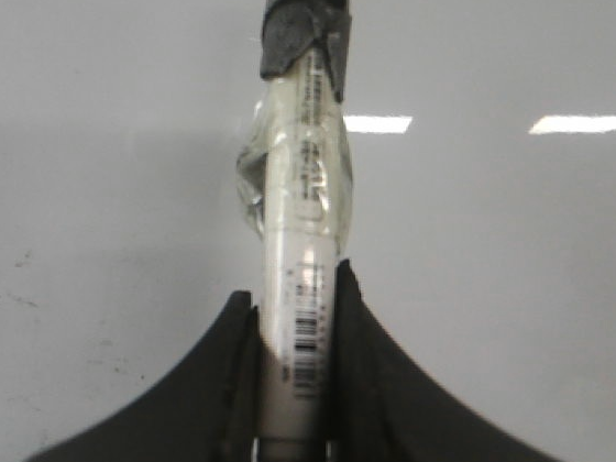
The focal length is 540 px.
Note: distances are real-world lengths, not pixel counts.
### How far is the spot at (460, 409) away from the spot at (84, 84)? A rough figure will do.
~16 cm

### How far is the spot at (332, 189) away from the spot at (53, 329)? A rough figure will do.
~13 cm

### How far is the spot at (26, 53) away from the spot at (169, 134)? A rough figure will do.
~5 cm

